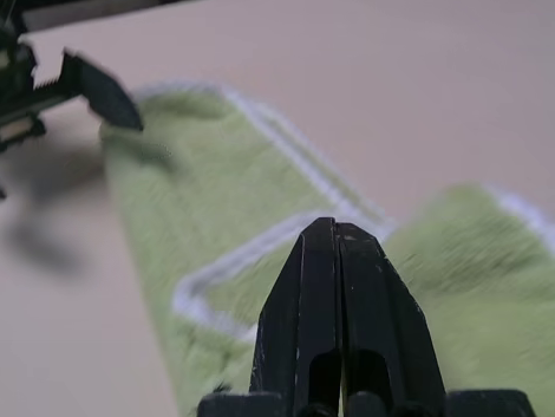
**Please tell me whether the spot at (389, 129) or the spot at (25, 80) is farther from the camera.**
spot at (389, 129)

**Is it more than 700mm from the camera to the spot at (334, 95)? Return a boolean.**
False

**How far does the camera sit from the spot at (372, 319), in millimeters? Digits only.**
83

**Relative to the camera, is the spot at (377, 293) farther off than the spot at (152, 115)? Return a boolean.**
False

